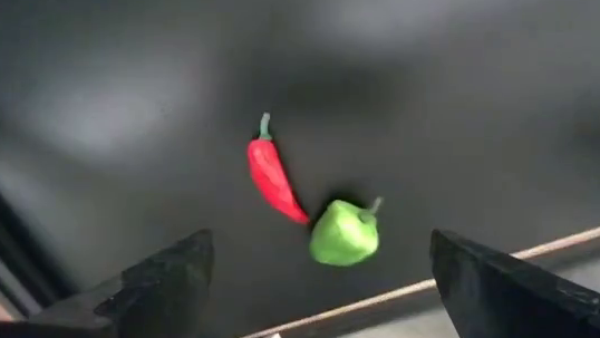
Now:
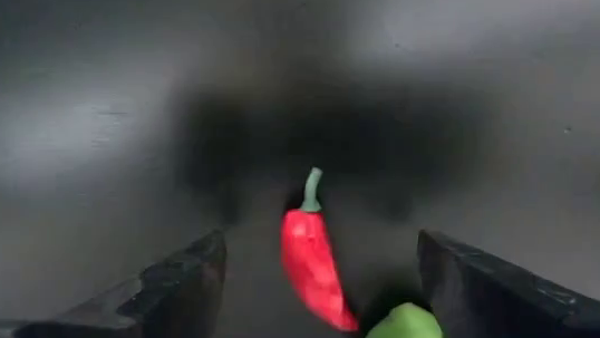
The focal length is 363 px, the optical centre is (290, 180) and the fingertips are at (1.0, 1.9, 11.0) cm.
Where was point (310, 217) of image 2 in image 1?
[265, 143]
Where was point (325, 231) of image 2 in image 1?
[276, 152]
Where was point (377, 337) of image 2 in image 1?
[316, 220]
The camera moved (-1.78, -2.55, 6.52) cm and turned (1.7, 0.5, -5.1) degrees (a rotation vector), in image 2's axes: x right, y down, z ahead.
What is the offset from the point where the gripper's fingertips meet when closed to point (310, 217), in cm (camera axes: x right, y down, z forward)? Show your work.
Match in image 1: (265, 143)
Lens distortion: small
With the camera's turn undone = (265, 143) rotated by (-1.7, -0.5, 5.1) degrees = (265, 152)
Disparity in y = 152 − 217 = -65 px
Pixels from centre = 152 − 180 = -28 px
Depth = (focal length × move down − pixels from centre × move ahead) ÷ disparity = (363 × (-2.55) − (-28) × 6.52) ÷ (-65) = (-925.65 − (-182.56)) ÷ (-65) = -743.09 ÷ (-65) = 11.4 cm
Right of the camera = (x − centre x) × depth ÷ focal length = (310 − 290) × 11.4 ÷ 363 = 0.6 cm
Down from the camera = (y − centre y) × depth ÷ focal length = (217 − 180) × 11.4 ÷ 363 = 1.2 cm
Offset = (right, down, depth) − fingertips = (0.6, 1.2, 11.4) − (1.0, 1.9, 11.0) = (-0.4, -0.7, 0.4) cm
Between the fingers? maybe
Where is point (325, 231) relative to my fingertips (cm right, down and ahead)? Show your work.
Match in image 1: (276, 152)
Lens distortion: small
With the camera's turn undone = (276, 152) rotated by (-1.7, -0.5, 5.1) degrees = (275, 162)
Disparity in y = 162 − 231 = -69 px
Pixels from centre = 162 − 180 = -18 px
Depth = (focal length × move down − pixels from centre × move ahead) ÷ disparity = (363 × (-2.55) − (-18) × 6.52) ÷ (-69) = (-925.65 − (-117.36)) ÷ (-69) = -808.29 ÷ (-69) = 11.7 cm
Right of the camera = (x − centre x) × depth ÷ focal length = (325 − 290) × 11.7 ÷ 363 = 1.1 cm
Down from the camera = (y − centre y) × depth ÷ focal length = (231 − 180) × 11.7 ÷ 363 = 1.6 cm
Offset = (right, down, depth) − fingertips = (1.1, 1.6, 11.7) − (1.0, 1.9, 11.0) = (0.1, -0.3, 0.7) cm
Between the fingers? maybe
